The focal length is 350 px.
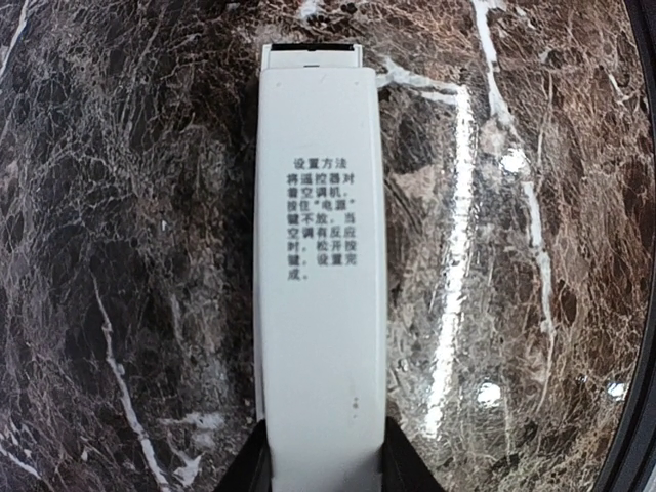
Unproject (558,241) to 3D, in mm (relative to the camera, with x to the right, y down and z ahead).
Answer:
(92, -2, 114)

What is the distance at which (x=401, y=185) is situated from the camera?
0.114 meters

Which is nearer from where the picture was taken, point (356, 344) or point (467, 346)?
point (356, 344)

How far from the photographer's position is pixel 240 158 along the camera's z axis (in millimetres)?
115

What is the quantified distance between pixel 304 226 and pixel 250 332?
0.186ft

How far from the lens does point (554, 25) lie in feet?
0.364

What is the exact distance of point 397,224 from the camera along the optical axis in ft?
0.377

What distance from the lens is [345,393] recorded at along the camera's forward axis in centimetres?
7.5

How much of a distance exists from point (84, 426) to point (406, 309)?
14.7 cm

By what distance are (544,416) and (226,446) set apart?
131 millimetres

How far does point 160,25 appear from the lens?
0.114 metres

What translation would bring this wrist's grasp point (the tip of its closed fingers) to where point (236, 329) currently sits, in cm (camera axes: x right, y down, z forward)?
(-3.1, -2.6, 2.4)

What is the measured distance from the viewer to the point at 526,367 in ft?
0.378

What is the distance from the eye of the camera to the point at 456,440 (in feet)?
0.382

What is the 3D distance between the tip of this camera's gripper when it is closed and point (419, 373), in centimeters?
4.2

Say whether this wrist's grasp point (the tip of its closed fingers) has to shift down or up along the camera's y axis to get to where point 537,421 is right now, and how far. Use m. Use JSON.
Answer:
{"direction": "down", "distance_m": 0.019}

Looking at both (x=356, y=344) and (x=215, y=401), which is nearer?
(x=356, y=344)

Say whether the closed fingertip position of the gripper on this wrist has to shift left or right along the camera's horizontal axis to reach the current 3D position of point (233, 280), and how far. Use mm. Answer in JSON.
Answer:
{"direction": "left", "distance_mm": 32}

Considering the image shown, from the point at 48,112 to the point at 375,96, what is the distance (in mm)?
141

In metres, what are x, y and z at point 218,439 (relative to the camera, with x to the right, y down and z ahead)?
(-0.039, 0.074, 0.118)

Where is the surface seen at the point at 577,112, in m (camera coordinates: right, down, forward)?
(0.108, -0.056, 0.112)

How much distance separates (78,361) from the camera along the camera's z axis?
0.388 feet

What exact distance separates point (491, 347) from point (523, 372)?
0.066 feet

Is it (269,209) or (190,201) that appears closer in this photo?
(269,209)

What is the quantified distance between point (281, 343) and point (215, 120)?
0.268ft
